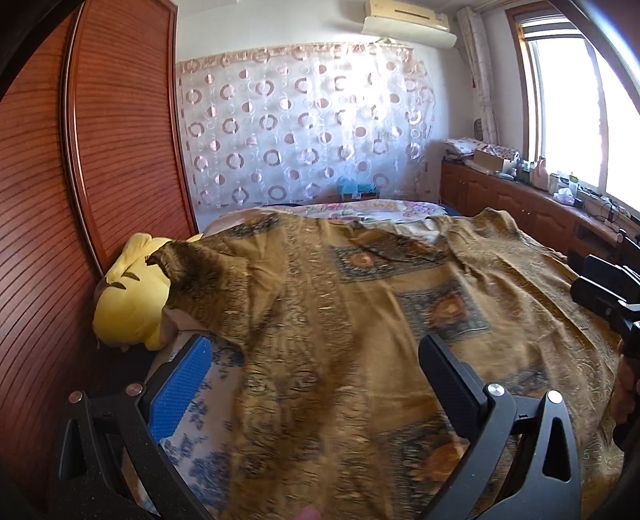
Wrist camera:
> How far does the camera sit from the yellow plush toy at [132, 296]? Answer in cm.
46 centimeters
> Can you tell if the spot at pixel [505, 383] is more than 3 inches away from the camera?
yes
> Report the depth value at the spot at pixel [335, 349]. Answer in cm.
21 centimeters
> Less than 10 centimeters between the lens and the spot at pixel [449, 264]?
no
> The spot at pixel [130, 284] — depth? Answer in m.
0.47 meters
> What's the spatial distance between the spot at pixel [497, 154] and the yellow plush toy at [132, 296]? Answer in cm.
215 centimeters
